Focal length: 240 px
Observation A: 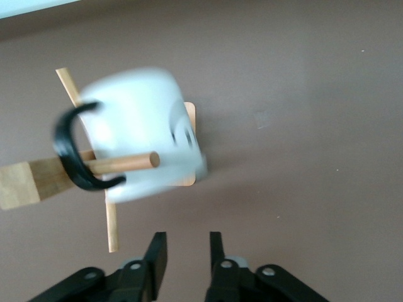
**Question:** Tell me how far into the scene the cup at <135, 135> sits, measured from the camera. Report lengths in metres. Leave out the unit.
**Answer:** 0.173

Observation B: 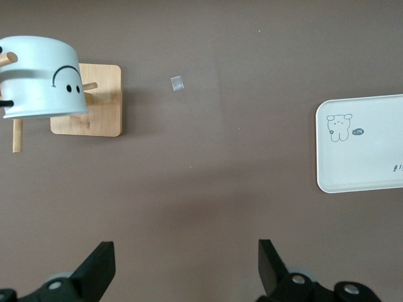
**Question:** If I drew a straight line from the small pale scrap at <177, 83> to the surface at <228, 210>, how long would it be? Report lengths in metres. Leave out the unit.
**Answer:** 0.323

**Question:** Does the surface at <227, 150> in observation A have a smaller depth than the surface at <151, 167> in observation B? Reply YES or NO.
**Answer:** YES.

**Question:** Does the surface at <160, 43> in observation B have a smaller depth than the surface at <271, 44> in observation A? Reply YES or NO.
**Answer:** NO.

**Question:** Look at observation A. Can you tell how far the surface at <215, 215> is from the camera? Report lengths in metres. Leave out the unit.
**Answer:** 0.486

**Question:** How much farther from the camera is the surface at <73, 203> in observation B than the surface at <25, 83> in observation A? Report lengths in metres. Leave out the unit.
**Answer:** 0.109

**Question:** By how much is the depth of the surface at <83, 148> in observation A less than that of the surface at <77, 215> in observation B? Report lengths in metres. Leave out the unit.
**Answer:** 0.105

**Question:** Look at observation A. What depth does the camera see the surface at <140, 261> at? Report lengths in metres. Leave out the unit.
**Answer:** 0.121

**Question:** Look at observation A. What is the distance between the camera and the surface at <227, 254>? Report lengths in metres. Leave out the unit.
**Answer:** 0.492

